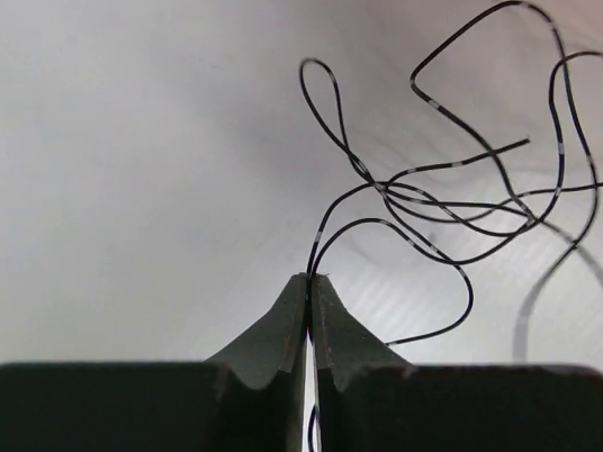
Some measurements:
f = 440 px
the spot at pixel 572,256 observed depth	17 cm
sensor-to-spot at pixel 576,120 distance	16 cm
depth reading for the spot at pixel 403,206	18 cm
the spot at pixel 473,28 / the spot at pixel 403,206 distance	7 cm
